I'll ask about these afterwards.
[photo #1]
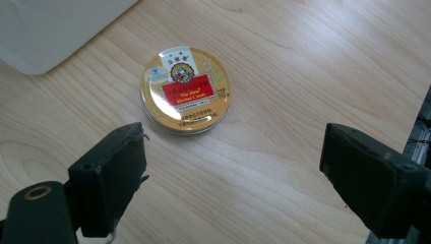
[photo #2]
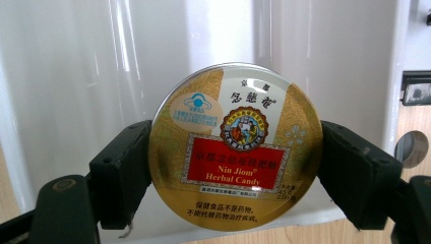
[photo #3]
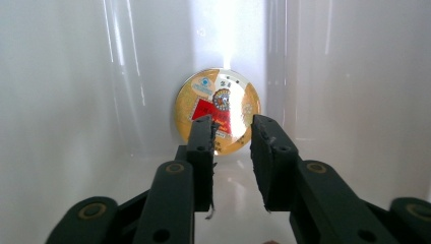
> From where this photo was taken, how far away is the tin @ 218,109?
Approx. 17.3 centimeters.
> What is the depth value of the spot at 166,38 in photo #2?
Approx. 20.4 centimeters.
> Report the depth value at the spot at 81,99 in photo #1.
Approx. 17.3 centimeters.
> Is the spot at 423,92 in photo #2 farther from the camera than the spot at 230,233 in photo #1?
Yes.
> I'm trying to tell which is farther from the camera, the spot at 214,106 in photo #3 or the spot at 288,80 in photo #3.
The spot at 288,80 in photo #3.
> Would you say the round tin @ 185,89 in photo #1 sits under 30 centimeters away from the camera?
Yes.
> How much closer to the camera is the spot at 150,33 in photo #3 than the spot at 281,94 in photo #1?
2.8 centimeters.
